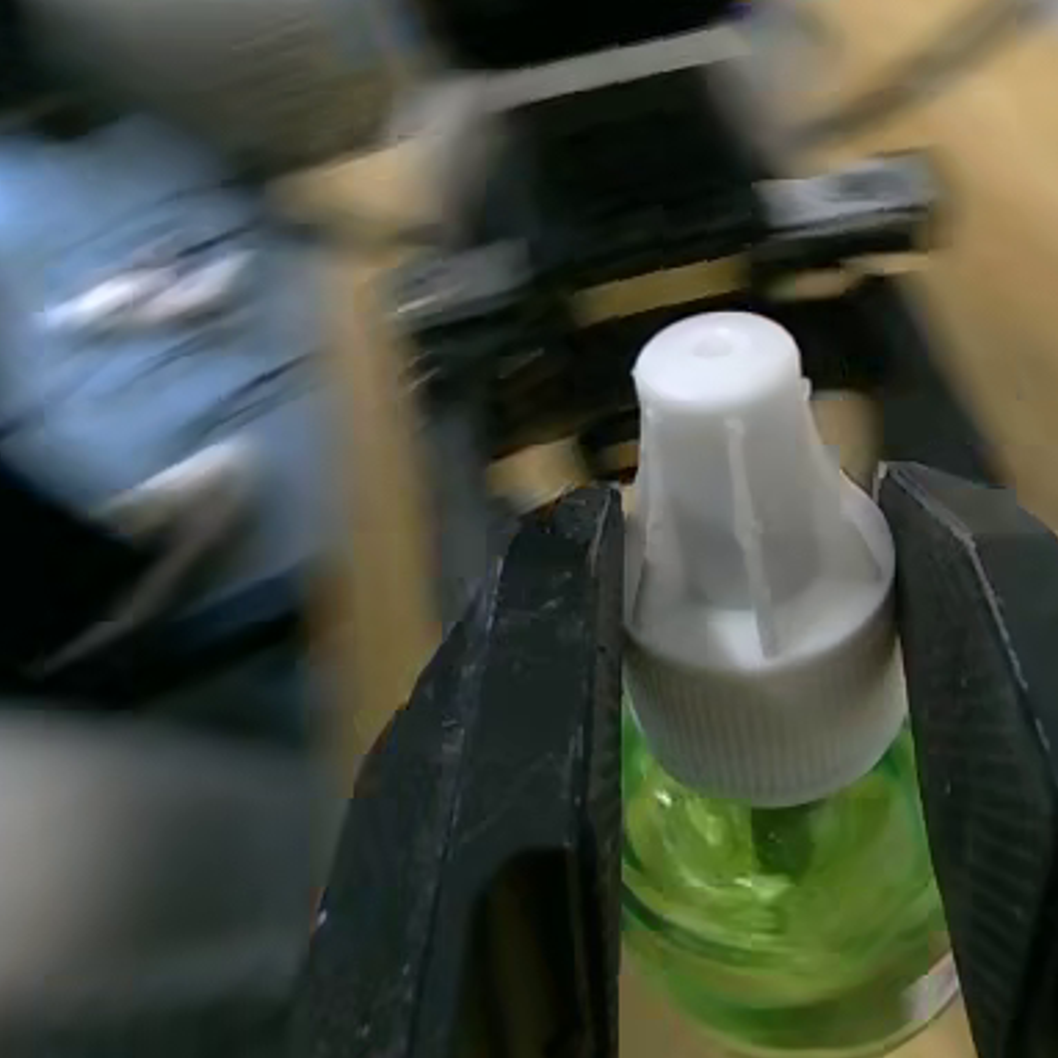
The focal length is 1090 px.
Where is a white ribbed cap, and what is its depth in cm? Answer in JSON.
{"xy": [763, 669], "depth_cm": 8.6}
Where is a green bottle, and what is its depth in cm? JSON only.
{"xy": [783, 912], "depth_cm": 10.2}
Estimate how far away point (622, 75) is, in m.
0.143
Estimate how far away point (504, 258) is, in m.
0.155
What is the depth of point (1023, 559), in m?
0.075
